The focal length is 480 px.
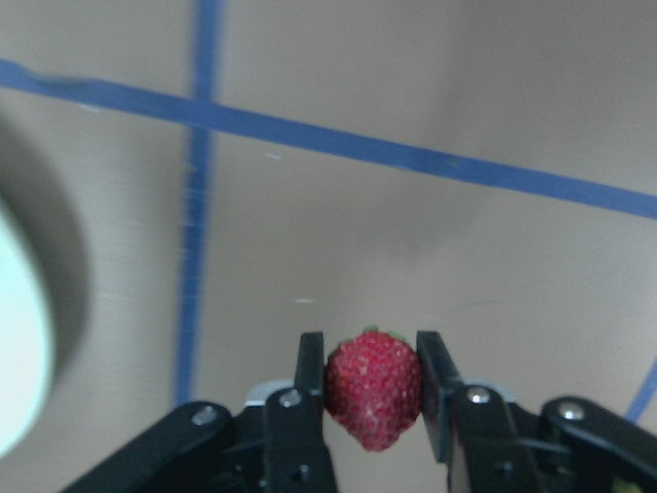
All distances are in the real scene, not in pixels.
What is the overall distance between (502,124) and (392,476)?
0.20 m

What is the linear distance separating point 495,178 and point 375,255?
0.06 metres

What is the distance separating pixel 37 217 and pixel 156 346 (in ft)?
0.25

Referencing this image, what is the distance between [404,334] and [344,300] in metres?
0.04

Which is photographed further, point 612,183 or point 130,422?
point 130,422

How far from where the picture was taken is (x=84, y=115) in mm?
182

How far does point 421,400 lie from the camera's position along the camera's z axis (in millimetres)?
146

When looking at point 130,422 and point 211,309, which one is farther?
point 130,422

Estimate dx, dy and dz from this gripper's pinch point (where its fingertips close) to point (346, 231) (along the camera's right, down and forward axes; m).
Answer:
(-0.007, -0.044, 0.049)

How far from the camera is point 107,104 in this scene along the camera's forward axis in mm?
181

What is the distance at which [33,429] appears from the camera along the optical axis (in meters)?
0.24

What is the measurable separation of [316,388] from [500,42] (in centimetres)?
14.3

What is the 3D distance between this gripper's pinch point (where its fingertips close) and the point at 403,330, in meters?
0.07

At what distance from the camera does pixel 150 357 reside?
0.23 m

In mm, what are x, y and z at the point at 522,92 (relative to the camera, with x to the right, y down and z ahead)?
(73, -60, 188)

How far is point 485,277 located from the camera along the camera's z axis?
0.22 m

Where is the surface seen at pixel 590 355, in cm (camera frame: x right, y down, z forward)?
(12.9, 5.6, 24.4)

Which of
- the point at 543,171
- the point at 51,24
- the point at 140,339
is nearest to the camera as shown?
the point at 51,24

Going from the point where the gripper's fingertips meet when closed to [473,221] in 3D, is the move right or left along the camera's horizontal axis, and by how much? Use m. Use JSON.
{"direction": "right", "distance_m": 0.048}

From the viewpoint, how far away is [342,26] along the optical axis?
175 mm

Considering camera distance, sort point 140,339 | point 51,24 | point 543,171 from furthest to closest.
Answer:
1. point 140,339
2. point 543,171
3. point 51,24

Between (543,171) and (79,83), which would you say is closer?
(79,83)

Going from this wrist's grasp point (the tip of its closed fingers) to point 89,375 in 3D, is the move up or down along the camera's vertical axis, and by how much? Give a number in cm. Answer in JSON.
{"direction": "down", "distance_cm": 2.4}

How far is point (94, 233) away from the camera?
0.658 feet

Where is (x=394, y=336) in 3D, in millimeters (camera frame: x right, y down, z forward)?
(19, 30, 158)

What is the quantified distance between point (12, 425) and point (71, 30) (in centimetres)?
16.7

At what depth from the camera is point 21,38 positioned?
17.0 centimetres
